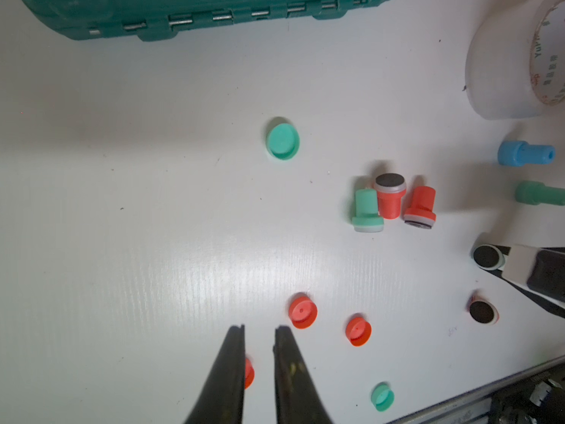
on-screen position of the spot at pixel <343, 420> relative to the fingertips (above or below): below
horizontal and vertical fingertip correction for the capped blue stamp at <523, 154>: right: 27.6 cm and up: 0.5 cm
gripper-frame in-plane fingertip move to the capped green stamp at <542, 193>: right: 31.8 cm and down: 3.8 cm
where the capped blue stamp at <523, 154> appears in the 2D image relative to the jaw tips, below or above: above
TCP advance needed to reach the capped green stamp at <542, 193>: 19.4 cm
